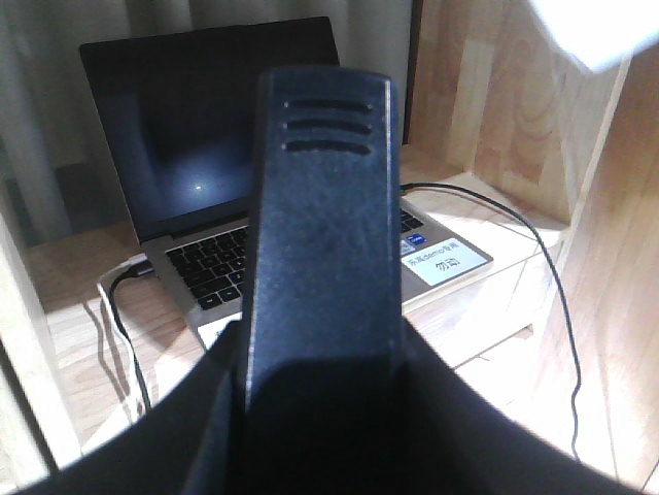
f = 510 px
What is the distance between the camera and the surface at (x=306, y=435)? I need it in mm. Reply in plain English.
Answer:
In camera coordinates, the surface at (x=306, y=435) has a depth of 93 mm.
I'm wondering how far the surface at (x=148, y=151) is from the surface at (x=300, y=459). I need it in mm. Reply in plain English.
Answer:
The real-world distance between the surface at (x=300, y=459) and the surface at (x=148, y=151) is approximately 529 mm.
which is deeper the surface at (x=504, y=301) or the surface at (x=300, y=459)
Reply in plain English.
Answer:
Of the surface at (x=504, y=301) and the surface at (x=300, y=459), the more remote from the camera is the surface at (x=504, y=301).
How far does the camera sit from the surface at (x=549, y=149)? I need it in mm. Reply in plain English.
Answer:
The range from the camera to the surface at (x=549, y=149) is 624 mm.
I want to know how far the surface at (x=568, y=60) is from the surface at (x=549, y=149). I need it in mm. Reply in plain English.
Answer:
The surface at (x=568, y=60) and the surface at (x=549, y=149) sit about 106 mm from each other.
